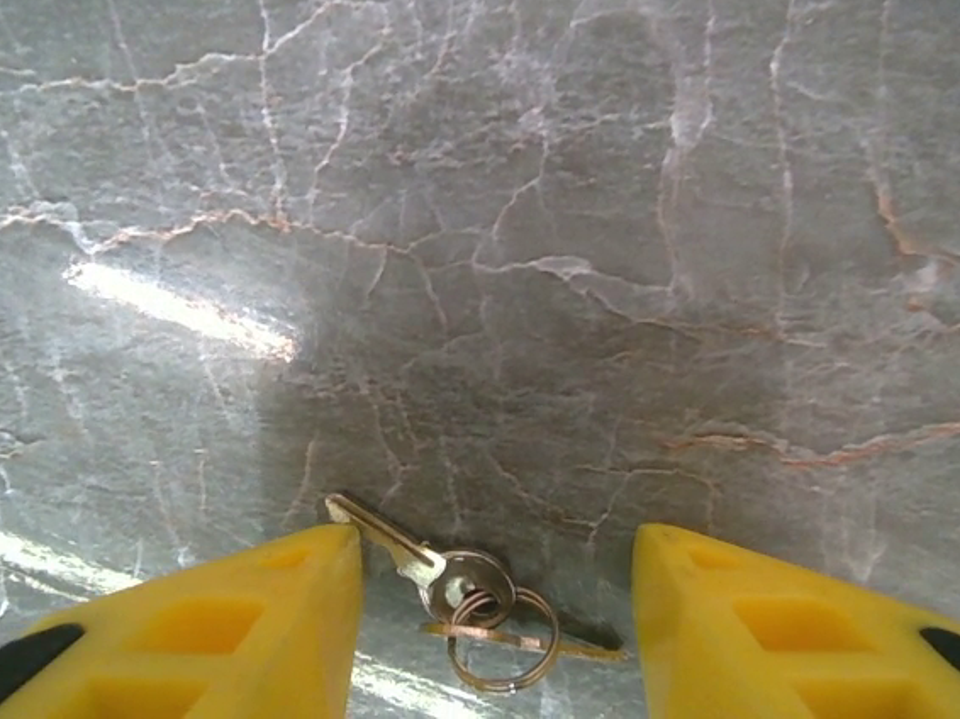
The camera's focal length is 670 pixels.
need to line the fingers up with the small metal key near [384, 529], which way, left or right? left
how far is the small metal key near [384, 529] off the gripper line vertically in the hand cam up 0.4 cm
